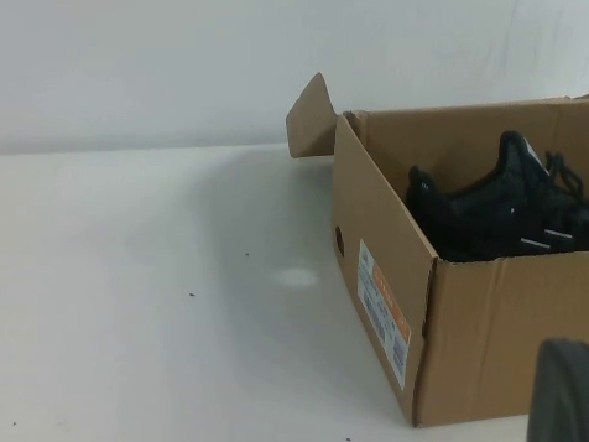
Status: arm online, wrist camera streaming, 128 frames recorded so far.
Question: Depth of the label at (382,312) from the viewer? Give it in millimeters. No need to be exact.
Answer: Close to 489 mm.

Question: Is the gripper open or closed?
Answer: It's not possible to tell, because only one dark piece at the edge of the view is visible.

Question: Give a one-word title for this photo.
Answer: Box

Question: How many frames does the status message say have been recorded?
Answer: 128 frames

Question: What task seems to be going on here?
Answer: Possibly packing or unpacking a box

